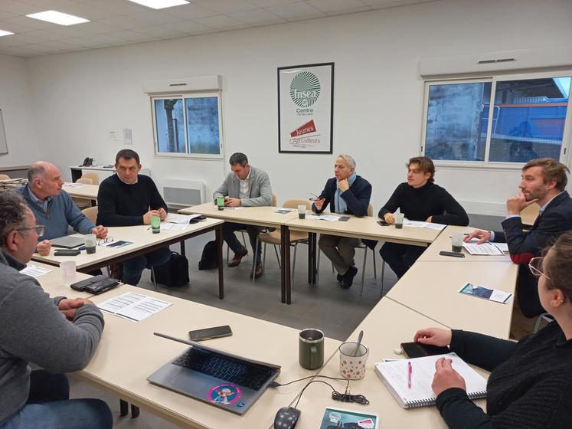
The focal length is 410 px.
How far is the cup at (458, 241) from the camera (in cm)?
271.7
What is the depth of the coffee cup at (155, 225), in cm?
322.3
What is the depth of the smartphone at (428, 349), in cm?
151.6
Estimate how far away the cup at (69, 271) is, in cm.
219.4
